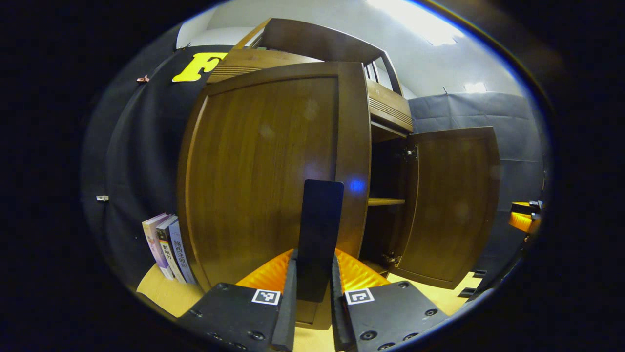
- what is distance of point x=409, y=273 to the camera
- 32.9 centimeters
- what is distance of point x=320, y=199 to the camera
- 10.8 centimeters
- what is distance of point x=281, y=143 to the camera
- 16.8 centimeters
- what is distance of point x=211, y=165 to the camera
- 18.0 centimeters
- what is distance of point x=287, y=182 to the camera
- 16.3 centimeters
